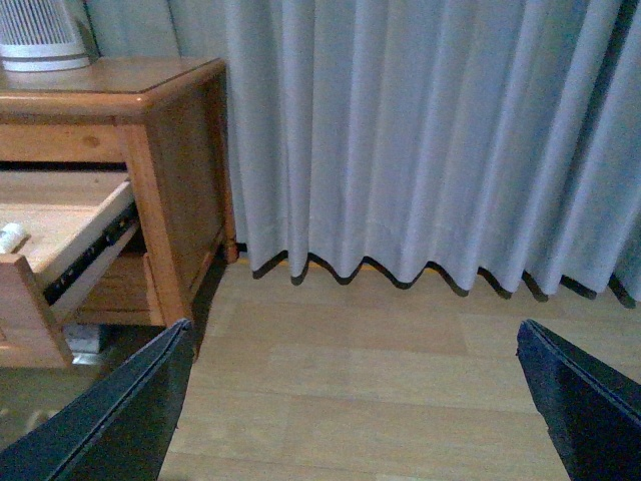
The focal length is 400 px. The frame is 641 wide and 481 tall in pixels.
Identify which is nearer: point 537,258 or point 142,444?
point 142,444

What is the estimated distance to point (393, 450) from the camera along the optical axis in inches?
25.30

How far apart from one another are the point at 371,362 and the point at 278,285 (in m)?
0.335

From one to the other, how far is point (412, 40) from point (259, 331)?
657mm

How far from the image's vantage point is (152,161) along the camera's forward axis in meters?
0.520

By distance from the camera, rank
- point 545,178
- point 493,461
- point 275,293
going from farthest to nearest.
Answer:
point 275,293 → point 545,178 → point 493,461

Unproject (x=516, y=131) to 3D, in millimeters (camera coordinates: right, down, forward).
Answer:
(387, -225, 784)

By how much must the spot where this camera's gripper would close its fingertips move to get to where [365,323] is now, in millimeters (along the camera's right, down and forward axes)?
(93, 155, 810)

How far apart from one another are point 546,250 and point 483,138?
1.039 ft

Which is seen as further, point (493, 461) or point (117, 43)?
point (117, 43)

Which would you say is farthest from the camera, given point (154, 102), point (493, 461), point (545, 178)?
point (545, 178)

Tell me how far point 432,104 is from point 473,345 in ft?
1.654

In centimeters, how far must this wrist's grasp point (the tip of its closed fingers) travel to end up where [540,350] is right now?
4.3

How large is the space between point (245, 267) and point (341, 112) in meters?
0.510

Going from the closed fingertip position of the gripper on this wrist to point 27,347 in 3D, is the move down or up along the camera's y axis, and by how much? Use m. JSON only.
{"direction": "down", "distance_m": 0.075}

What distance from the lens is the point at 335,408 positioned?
2.331 ft

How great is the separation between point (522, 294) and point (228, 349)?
0.730 m

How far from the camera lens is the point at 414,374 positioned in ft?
2.562

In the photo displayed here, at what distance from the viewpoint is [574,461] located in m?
0.081

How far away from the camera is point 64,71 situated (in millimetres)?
635

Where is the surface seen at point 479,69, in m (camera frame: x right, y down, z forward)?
(0.290, -0.321, 0.724)

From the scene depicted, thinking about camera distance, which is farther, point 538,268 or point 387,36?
point 538,268

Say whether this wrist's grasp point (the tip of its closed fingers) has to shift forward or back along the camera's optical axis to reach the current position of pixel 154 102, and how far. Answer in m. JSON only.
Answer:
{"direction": "forward", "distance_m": 0.403}

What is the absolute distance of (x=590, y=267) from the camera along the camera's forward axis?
0.912 metres

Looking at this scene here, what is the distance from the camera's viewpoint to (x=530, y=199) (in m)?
0.807

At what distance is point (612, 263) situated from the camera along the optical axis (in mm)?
861

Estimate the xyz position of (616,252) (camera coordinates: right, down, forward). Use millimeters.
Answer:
(631, 14, 842)
